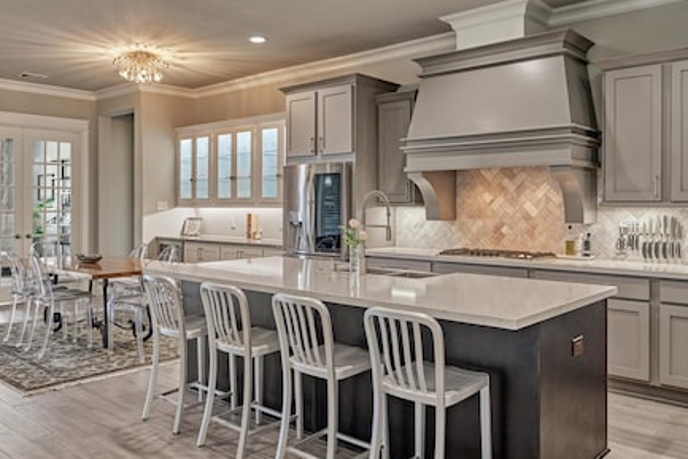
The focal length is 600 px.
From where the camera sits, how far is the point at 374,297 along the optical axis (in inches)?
110

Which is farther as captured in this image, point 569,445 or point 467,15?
point 467,15

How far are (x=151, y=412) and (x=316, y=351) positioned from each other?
5.71 feet

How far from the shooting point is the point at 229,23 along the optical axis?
5302 millimetres

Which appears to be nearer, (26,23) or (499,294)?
(499,294)

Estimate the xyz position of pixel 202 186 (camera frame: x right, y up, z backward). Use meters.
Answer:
(-1.84, 0.57, -7.92)

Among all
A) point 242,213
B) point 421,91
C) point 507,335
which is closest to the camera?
point 507,335

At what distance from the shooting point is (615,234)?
4674mm

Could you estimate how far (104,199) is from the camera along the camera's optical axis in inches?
344

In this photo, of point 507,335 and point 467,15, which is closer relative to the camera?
point 507,335

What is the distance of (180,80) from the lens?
25.4 ft

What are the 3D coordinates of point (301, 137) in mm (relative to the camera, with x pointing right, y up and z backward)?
(-446, 968, -6277)

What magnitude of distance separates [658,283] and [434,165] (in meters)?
1.98

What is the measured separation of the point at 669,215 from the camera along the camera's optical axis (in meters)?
4.41

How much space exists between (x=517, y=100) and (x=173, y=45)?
346 cm

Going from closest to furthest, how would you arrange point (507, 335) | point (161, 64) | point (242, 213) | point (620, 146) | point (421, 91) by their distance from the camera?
point (507, 335)
point (620, 146)
point (421, 91)
point (161, 64)
point (242, 213)

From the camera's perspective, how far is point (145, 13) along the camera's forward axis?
5029 millimetres

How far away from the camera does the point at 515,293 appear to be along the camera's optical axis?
295 centimetres

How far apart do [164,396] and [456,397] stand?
2.49m

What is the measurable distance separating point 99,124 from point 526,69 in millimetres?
6425

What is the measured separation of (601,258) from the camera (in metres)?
4.70

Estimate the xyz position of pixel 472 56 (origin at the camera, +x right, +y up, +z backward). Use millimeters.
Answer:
(1058, 1423, -4850)

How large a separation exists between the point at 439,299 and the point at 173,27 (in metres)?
3.96
